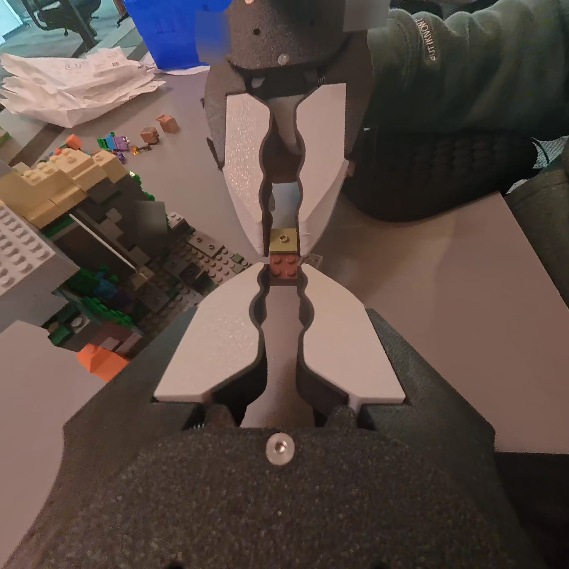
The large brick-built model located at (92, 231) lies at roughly 17 centimetres from the camera.
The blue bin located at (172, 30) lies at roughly 43 centimetres from the camera.
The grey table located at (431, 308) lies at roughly 17 centimetres from the camera.
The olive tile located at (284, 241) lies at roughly 14 centimetres from the camera.
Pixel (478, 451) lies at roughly 5 centimetres from the camera.
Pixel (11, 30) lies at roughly 373 centimetres from the camera.
